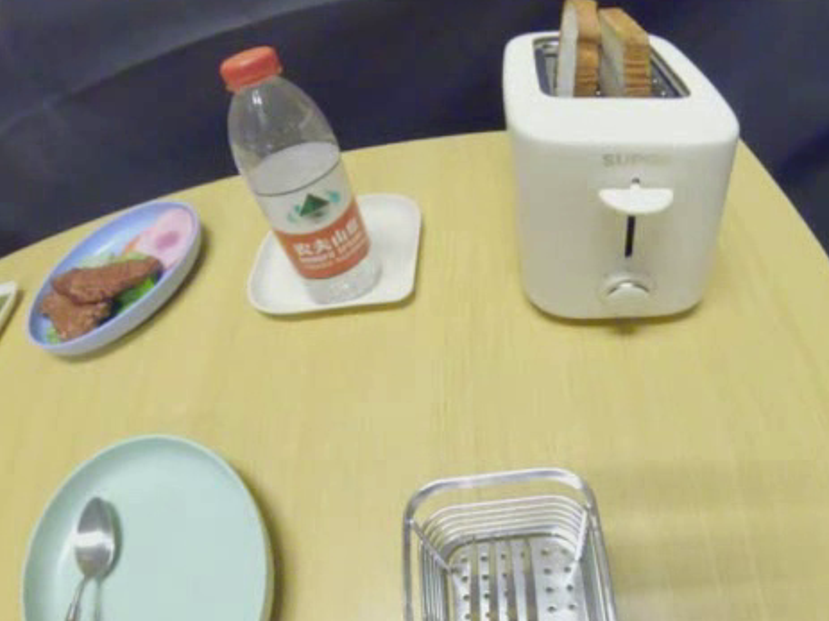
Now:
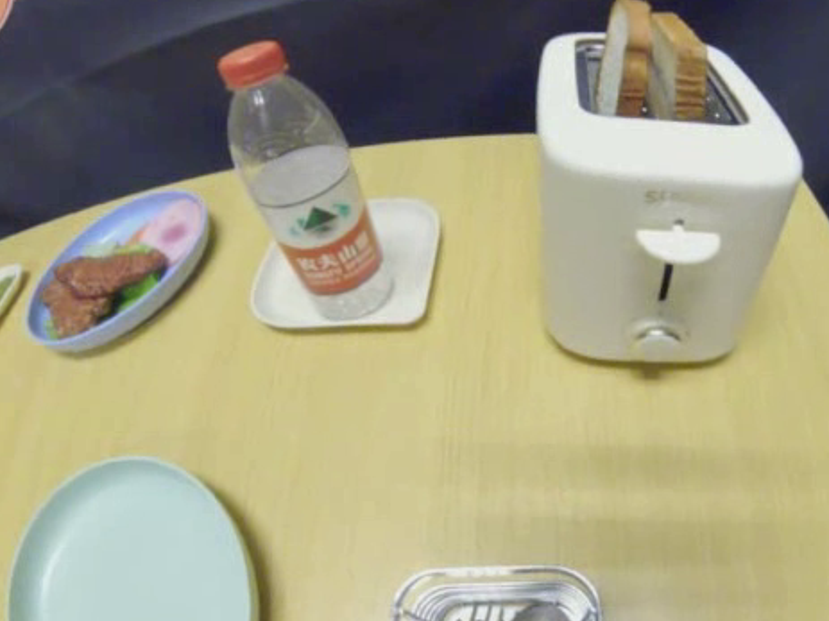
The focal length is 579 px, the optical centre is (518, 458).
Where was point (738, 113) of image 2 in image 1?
[681, 88]
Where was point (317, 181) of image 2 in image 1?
[310, 171]
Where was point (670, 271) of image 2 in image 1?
[632, 225]
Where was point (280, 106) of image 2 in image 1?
[275, 105]
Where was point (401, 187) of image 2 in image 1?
[384, 184]
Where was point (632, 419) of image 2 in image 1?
[613, 372]
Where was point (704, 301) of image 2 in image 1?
[667, 253]
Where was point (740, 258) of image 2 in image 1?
[695, 211]
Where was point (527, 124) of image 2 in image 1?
[495, 118]
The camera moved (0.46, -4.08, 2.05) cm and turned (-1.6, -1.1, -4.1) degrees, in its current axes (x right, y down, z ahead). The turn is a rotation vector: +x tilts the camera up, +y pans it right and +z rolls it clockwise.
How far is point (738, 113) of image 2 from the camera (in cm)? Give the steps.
Same point in image 1: (681, 88)
Lens distortion: too large to triangulate
Depth by eye ≈ 22.8 cm
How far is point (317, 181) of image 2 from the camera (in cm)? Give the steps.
Same point in image 1: (310, 171)
Lens distortion: too large to triangulate
Depth by eye ≈ 25.9 cm
